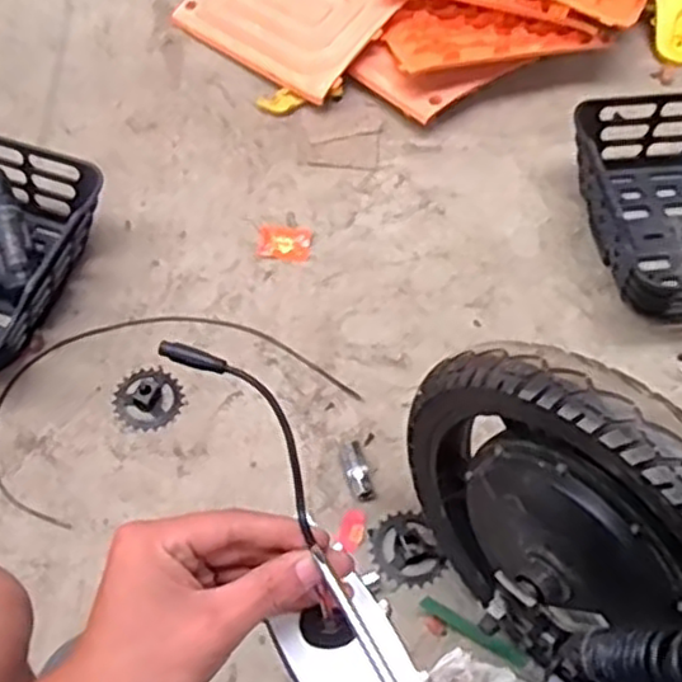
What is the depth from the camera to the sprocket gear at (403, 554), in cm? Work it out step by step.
Opposite edges: (386, 516), (423, 585)
Actual size across the line of sight ≈ 8.8 cm
Size in pixels = √((423 - 386)² + (585 - 516)²) = 78 px
Focal length ≈ 810 px
Distance from the camera = focal length · actual size / size in pixels = 810 · 8.8 / 78 = 91.4 cm
